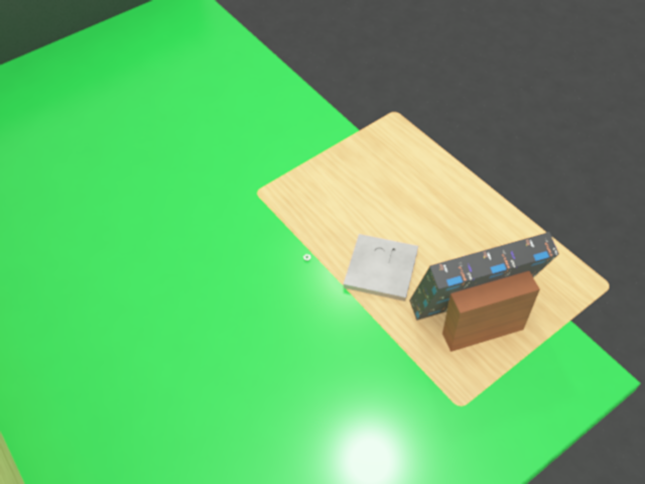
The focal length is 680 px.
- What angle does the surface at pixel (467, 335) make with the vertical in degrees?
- 0 deg
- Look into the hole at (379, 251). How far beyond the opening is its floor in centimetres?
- 0.3 centimetres
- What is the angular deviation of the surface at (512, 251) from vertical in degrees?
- 74 deg
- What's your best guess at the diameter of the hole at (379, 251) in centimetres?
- 1.6 centimetres
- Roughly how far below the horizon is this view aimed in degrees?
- 53 deg
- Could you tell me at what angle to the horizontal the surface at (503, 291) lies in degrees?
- 0 deg
